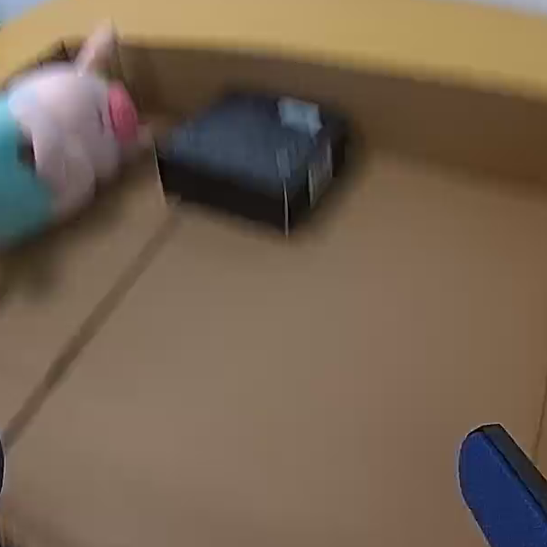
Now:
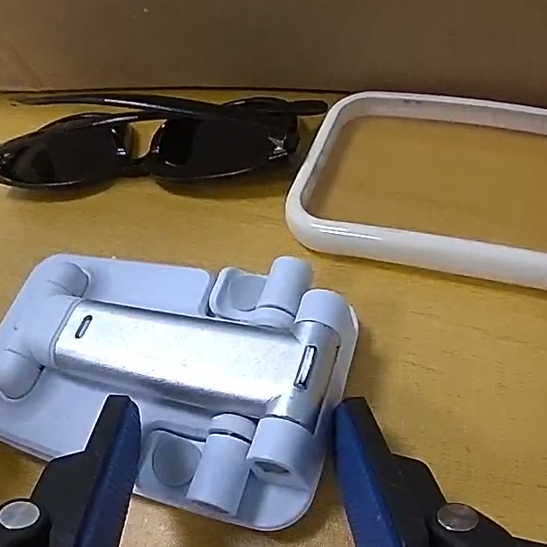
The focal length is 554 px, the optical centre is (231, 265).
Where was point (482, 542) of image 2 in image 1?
on the gripper
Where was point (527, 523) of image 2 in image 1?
out of view
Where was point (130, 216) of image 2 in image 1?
out of view
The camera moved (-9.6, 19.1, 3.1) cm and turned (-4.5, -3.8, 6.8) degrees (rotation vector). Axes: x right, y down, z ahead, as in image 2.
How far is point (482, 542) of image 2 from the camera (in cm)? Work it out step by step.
In image 1: it moves with the camera, so can't triangulate
Depth by eye ≈ 6.7 cm
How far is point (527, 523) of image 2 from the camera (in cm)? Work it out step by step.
In image 1: out of view, so can't triangulate
Depth by eye ≈ 10.2 cm
